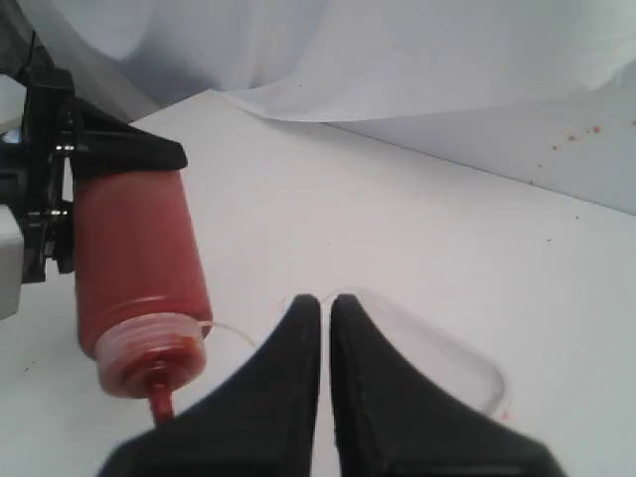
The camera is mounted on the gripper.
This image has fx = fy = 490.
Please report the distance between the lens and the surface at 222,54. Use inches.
39.2 inches.
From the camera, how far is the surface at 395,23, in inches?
22.7 inches.
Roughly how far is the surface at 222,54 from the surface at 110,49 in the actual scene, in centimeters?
58.7 centimeters.
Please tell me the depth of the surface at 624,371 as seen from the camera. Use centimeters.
39.7 centimeters.
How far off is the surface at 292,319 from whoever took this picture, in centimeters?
10.1 centimeters.
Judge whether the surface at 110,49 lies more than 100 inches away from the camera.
No.
